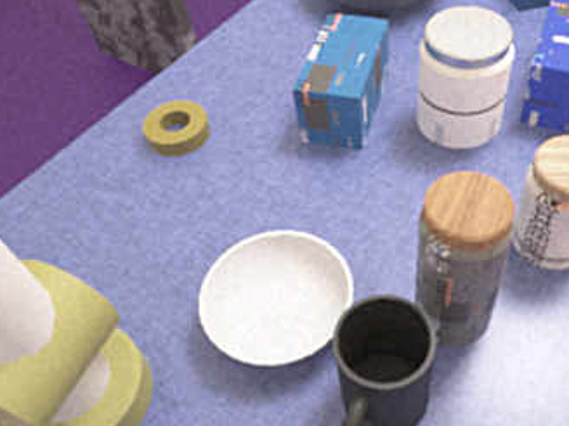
Question: Depth order question: does the box at (x=568, y=63) come after the jar at (x=462, y=253) going away from the camera?
a: Yes
b: No
Answer: a

Question: I'd like the distance from the camera to the spot at (x=526, y=284).
a: 27 cm
b: 48 cm
Answer: b

Question: Give the depth of the spot at (x=170, y=161) relative to the camera.
a: 139 cm
b: 63 cm
c: 29 cm
Answer: b

Question: Depth estimate for the spot at (x=491, y=373), please.
a: 29 cm
b: 19 cm
c: 44 cm
d: 12 cm
Answer: c

Question: Could you estimate how far the spot at (x=122, y=423) is from the camera?
a: 44 cm
b: 84 cm
Answer: a

Question: Compared with the spot at (x=424, y=127), is the spot at (x=498, y=248) closer to the camera?
a: Yes
b: No
Answer: a

Question: Need depth of the spot at (x=353, y=416) from the camera.
a: 36 cm
b: 22 cm
c: 59 cm
Answer: a

